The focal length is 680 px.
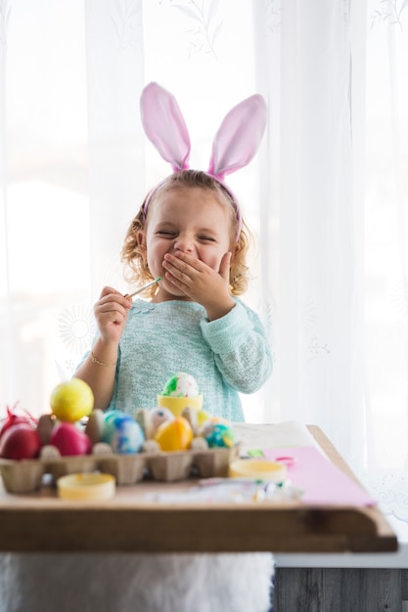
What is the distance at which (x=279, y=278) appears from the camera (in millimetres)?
1320

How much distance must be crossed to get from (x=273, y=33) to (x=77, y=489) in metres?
1.02

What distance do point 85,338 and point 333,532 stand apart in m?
0.87

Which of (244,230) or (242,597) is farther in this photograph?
(244,230)

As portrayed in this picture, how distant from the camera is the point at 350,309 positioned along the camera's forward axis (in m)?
1.32

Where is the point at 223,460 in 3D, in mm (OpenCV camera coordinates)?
(20, 157, 689)

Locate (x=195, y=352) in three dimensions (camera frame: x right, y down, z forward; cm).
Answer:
(-2, 8, 116)

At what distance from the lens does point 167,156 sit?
48.5 inches

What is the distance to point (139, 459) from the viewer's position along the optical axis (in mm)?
663

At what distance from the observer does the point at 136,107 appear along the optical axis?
133cm

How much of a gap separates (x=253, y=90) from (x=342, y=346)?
530 mm

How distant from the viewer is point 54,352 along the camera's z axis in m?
1.38

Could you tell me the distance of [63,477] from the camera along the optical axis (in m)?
0.64

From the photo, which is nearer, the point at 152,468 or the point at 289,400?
the point at 152,468

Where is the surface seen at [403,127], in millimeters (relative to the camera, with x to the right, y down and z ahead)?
(388, -347, 1323)

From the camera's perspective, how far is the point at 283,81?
4.32 ft

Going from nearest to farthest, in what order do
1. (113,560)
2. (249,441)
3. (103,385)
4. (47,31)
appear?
1. (113,560)
2. (249,441)
3. (103,385)
4. (47,31)

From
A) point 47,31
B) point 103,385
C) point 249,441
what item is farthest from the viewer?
point 47,31

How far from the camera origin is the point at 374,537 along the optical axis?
57cm

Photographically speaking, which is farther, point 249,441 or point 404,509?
point 404,509

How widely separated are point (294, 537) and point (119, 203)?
35.3 inches

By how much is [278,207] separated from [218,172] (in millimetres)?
151

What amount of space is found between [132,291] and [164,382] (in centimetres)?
27
